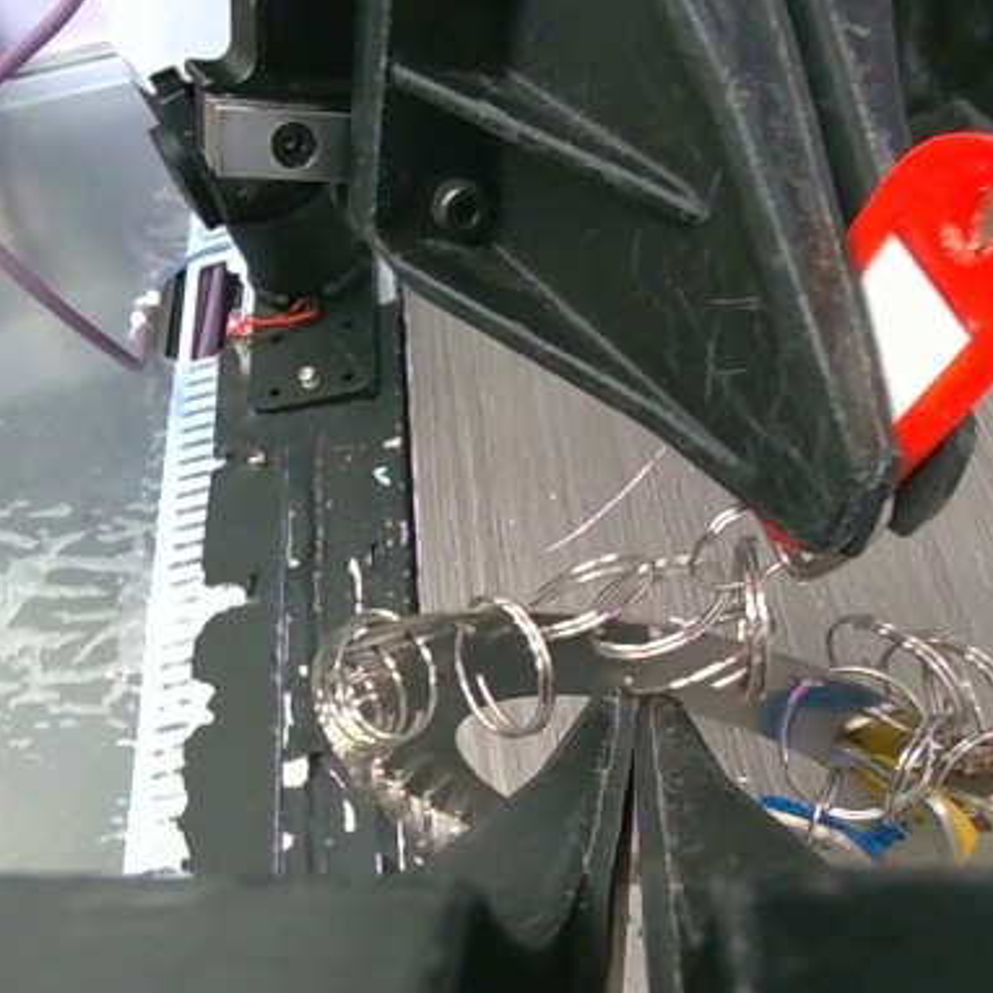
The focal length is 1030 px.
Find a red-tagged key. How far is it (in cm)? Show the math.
Location: (955, 245)
Edges: (914, 468), (976, 134)
Size in the image = sqrt((976 - 914)^2 + (468 - 134)^2) = 340 px
Actual size ≈ 3.0 cm
Distance = focal length * actual size / size in the image = 1030 * 3.0 / 340 = 9.1 cm
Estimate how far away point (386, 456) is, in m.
0.519
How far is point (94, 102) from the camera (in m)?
0.714
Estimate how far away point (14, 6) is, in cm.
71.6
